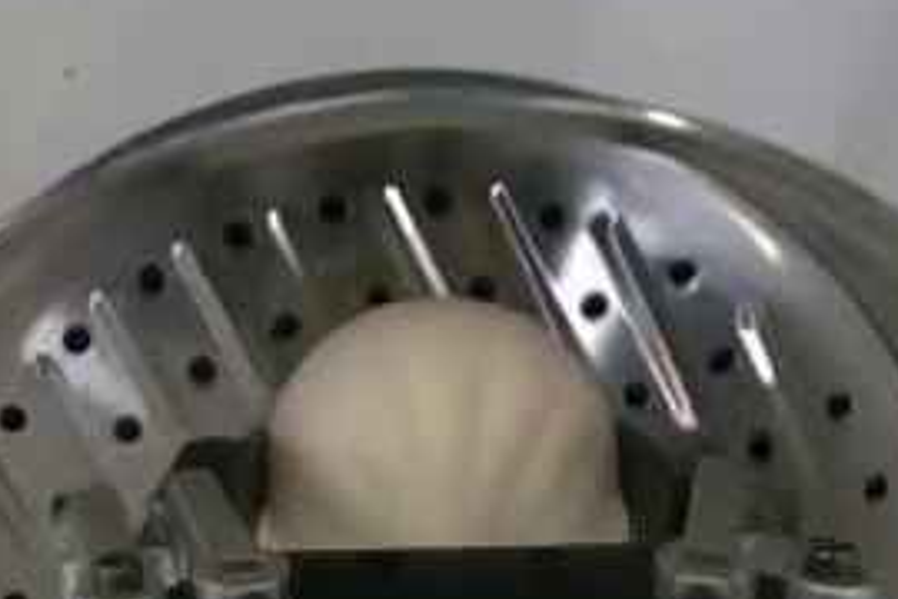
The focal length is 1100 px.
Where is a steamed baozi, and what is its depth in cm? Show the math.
Location: (437, 427)
Edge pixels: (271, 422), (613, 422)
Span in pixels = 613 - 271 = 342 px
Real span ≈ 7.4 cm
Distance = focal length · real span / span in pixels = 1100 · 7.4 / 342 = 23.8 cm
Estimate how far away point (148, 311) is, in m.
0.258
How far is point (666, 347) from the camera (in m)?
0.268
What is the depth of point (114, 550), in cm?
15.4
